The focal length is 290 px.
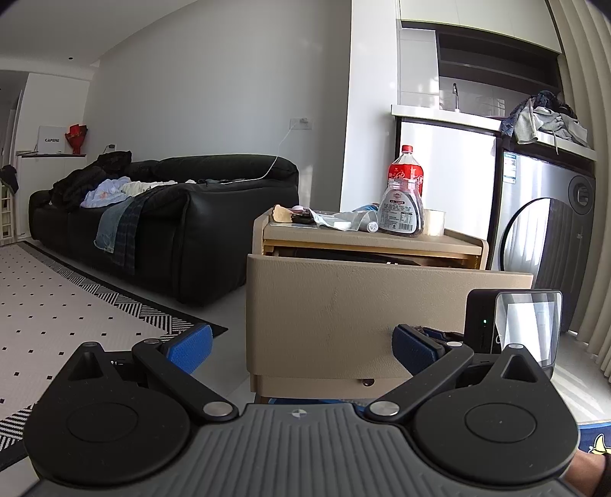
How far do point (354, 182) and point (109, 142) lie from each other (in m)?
3.13

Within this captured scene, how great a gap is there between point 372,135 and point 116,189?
1.61 m

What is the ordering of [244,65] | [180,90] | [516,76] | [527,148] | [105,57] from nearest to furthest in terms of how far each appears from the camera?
[527,148], [516,76], [244,65], [180,90], [105,57]

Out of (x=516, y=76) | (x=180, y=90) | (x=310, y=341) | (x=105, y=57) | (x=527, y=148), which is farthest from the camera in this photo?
(x=105, y=57)

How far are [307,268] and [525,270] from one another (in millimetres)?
1208

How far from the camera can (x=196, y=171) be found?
6.236ft

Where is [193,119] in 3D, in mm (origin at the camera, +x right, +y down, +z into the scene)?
(-968, -1213, 2210)

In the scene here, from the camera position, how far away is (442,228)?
0.58 m

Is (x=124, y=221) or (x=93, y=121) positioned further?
(x=93, y=121)

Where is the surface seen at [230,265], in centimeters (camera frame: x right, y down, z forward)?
(-29.8, 4.2, 117.4)

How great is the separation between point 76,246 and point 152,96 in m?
1.88

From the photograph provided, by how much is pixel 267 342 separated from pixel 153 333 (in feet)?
2.49

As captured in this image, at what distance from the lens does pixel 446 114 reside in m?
1.04

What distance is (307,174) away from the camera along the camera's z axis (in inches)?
77.18

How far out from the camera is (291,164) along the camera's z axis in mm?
1832

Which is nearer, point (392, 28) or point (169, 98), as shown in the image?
point (392, 28)

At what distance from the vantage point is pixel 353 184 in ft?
4.57

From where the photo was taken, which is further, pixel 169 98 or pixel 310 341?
pixel 169 98

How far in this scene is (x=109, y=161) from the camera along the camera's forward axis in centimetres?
220.7

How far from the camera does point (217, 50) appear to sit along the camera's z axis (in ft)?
6.51

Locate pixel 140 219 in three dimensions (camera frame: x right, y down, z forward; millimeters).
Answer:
(-695, -156, 1089)

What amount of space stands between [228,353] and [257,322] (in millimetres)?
622

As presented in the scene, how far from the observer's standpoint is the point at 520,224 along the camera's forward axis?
0.97 m
